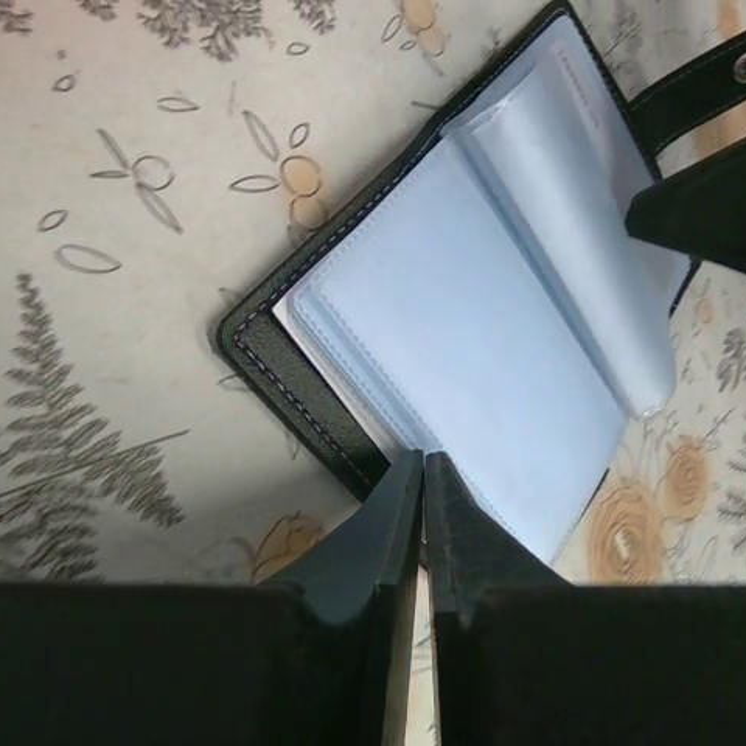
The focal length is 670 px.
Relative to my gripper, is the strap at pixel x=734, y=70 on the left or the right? Confirmed: right.
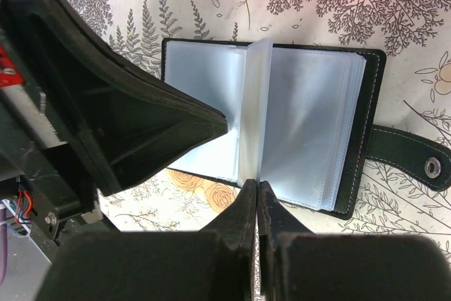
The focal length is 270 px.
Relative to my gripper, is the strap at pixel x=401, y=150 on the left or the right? Confirmed: right.
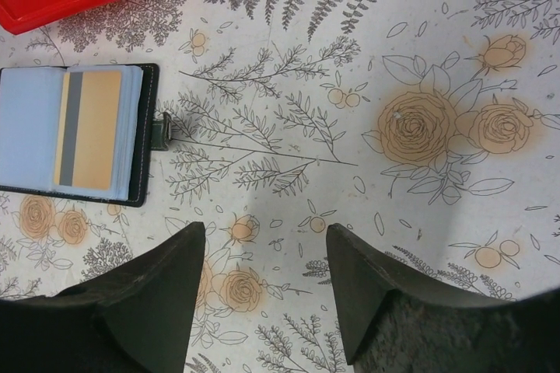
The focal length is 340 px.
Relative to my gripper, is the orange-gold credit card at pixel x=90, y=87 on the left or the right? Confirmed: left.
